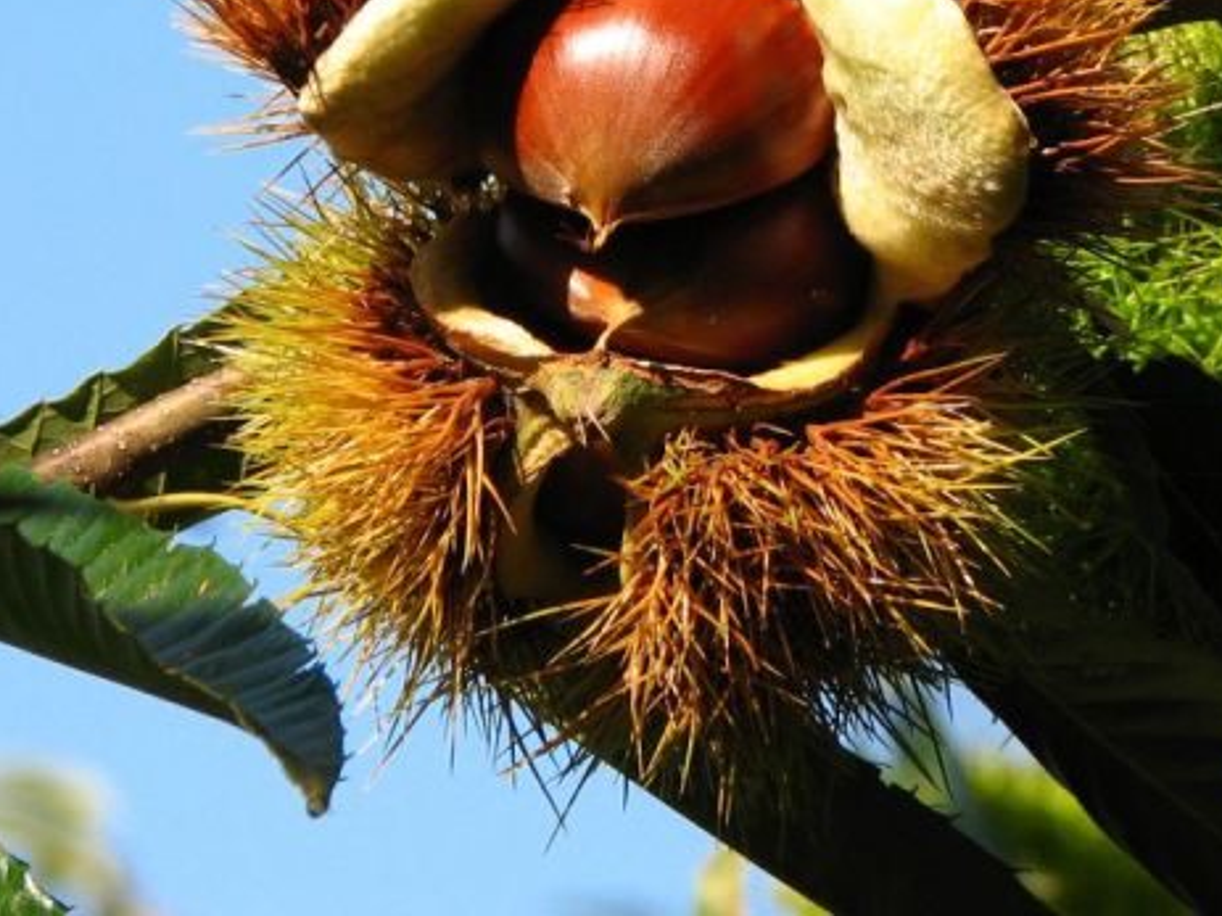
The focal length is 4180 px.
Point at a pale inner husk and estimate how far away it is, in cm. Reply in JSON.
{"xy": [867, 72], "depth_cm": 31.7}
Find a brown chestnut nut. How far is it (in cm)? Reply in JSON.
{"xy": [690, 278], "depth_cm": 32.5}
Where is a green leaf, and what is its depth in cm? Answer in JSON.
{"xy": [125, 613], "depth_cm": 30.4}
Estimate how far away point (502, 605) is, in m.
0.32
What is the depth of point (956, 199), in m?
0.31
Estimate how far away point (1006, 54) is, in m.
0.32
